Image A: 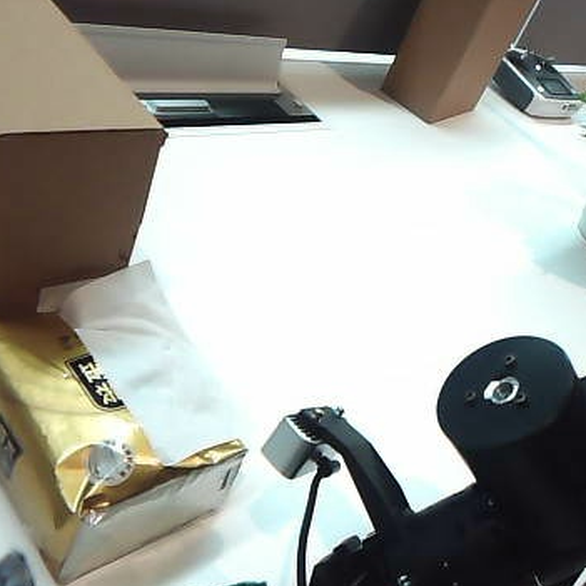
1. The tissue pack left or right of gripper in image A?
Left
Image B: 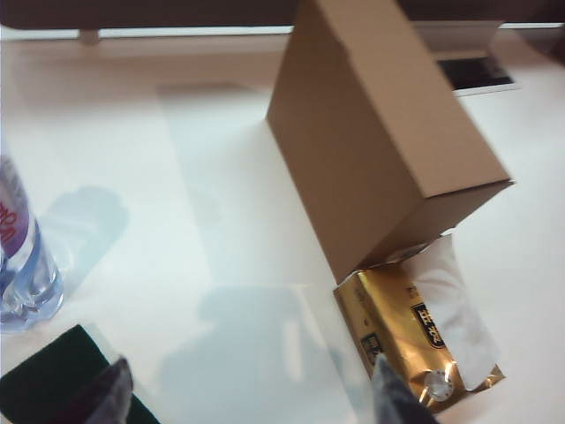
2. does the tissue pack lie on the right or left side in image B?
Right
